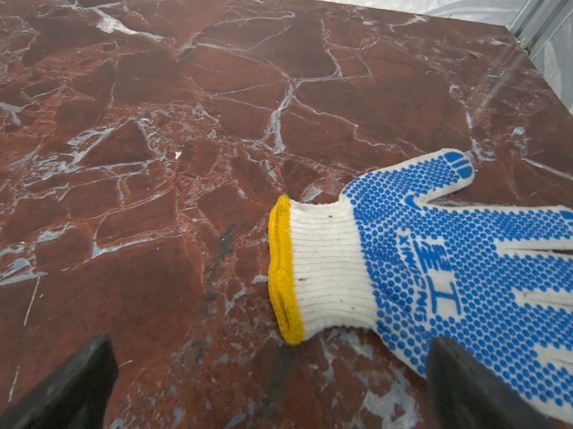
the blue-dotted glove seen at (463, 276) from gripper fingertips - 14.3 cm
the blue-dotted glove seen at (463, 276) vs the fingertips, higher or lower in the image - higher
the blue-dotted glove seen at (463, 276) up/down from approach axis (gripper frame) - down 4.6 cm
